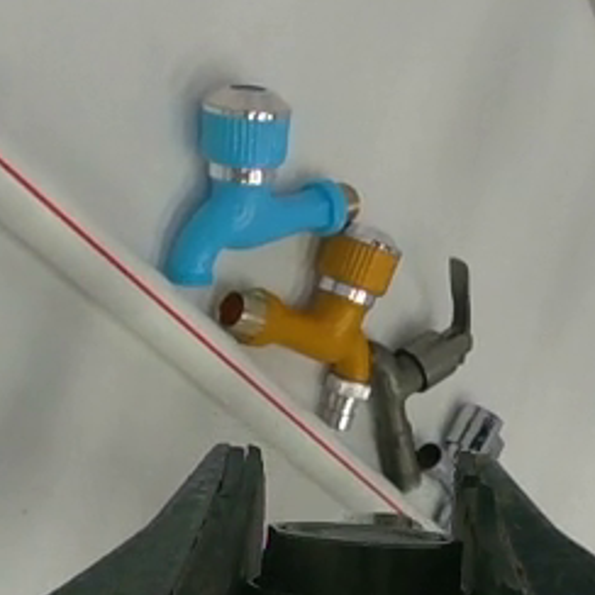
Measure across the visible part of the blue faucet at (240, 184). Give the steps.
Actual size ≈ 7.0 cm
Endpoints: (205, 96), (264, 243)
Apparent size = √((264 - 205)² + (243 - 96)²) = 158 px
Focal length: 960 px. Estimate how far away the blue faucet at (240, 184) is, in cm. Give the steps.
Depth = focal length × actual size / apparent size = 960 × 7.0 / 158 = 42.5 cm
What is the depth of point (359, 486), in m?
0.523
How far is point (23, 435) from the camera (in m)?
0.379
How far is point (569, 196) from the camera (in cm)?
68.8
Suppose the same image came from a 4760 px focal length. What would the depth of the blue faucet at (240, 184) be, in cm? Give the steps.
Depth = focal length × actual size / apparent size = 4760 × 7.0 / 158 = 210.9 cm
